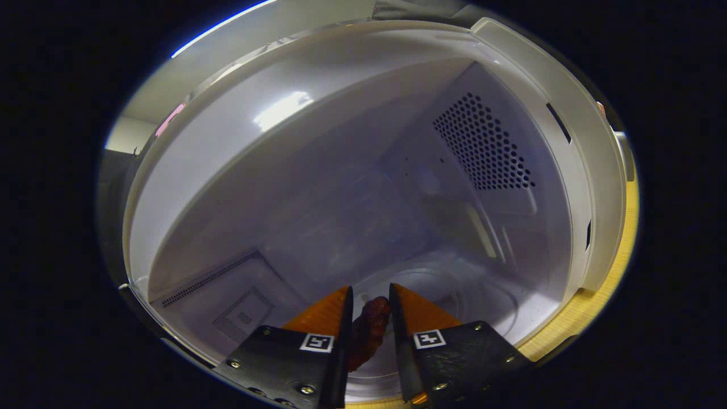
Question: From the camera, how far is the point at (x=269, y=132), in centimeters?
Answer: About 6.6 cm

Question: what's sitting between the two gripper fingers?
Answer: a dark reddish-brown lumpy object

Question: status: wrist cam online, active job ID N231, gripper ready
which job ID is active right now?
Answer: The active job ID is N231.

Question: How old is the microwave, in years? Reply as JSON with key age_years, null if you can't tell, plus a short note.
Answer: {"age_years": null, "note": "can't tell age from a photo"}

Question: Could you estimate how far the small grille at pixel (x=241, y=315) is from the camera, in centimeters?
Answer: About 14.8 cm

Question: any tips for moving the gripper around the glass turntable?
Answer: go slow, don't knock or press it

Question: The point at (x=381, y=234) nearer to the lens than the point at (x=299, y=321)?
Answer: Nope

